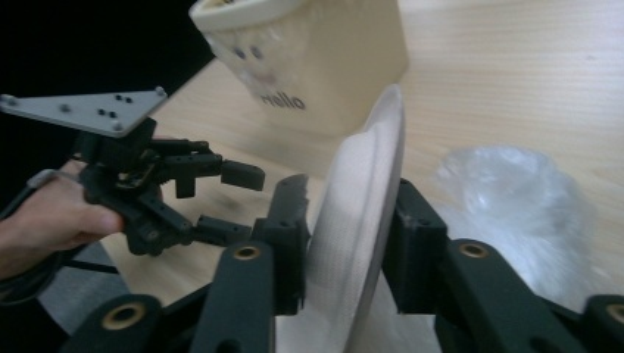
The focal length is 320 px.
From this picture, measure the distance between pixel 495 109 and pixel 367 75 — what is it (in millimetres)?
116

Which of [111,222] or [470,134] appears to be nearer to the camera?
[111,222]

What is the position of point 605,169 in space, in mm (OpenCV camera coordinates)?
(180, -4, 195)

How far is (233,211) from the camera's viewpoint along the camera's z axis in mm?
324

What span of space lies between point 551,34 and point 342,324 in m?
0.350

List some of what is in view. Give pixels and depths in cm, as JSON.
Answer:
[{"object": "plate", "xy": [359, 221], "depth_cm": 7.8}]

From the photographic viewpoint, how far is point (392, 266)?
3.22 inches

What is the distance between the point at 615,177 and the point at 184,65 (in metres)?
1.083

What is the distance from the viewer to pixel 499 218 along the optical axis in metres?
0.146

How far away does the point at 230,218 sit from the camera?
320mm

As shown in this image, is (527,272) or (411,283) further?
(527,272)

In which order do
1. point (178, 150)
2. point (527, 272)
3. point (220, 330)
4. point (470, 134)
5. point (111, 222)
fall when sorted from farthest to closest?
point (178, 150), point (470, 134), point (111, 222), point (527, 272), point (220, 330)

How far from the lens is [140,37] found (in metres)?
0.950

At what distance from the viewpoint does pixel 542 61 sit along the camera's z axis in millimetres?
277

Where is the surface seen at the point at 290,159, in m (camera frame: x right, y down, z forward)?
(-0.022, -0.018, 0.339)

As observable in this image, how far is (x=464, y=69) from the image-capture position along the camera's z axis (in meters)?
0.314

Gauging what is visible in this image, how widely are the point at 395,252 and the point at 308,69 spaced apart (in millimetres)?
222

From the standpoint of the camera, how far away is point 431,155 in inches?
10.28
